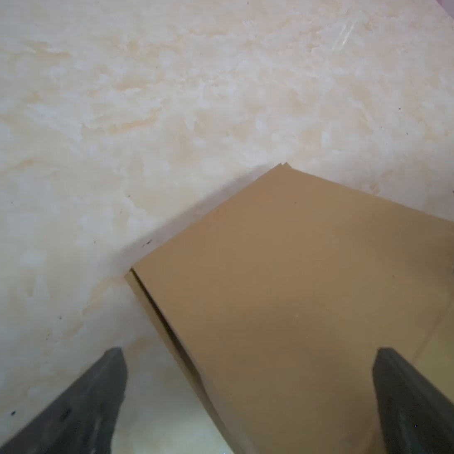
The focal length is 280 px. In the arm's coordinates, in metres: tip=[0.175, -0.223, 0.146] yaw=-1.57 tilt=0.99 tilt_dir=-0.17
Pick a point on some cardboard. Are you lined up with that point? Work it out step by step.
Cardboard: pixel (310, 275)
Spot straight below the gripper: (227, 364)
Error right in the picture ~ 0.049 m
Error up in the picture ~ 0.044 m
Picture right, in the arm's axes = (cos(yaw), sin(yaw)) = (cos(-1.57), sin(-1.57)) = (0.001, -1.000)
Picture up, in the arm's axes = (-sin(yaw), cos(yaw)) = (1.000, 0.001)
Move = error right * picture right + error up * picture up = 0.049 * (0.001, -1.000) + 0.044 * (1.000, 0.001) = (0.044, -0.049) m
Target = tip + move = (0.175, -0.223) + (0.044, -0.049) = (0.219, -0.272) m
Distance to move = sqrt(0.044**2 + (-0.049)**2) = 0.066 m
Lined up (within 0.02 m)? 0.066 >= 0.02, so no
